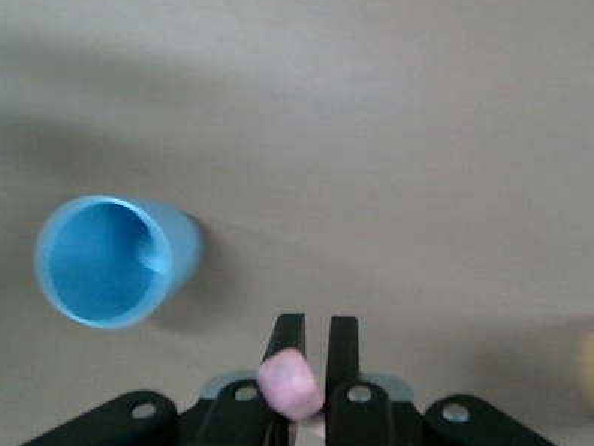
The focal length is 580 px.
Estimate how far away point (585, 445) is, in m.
0.429
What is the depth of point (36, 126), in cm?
46.7
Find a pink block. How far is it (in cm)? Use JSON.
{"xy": [289, 388], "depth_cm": 12.0}
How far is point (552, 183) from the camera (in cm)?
44.2
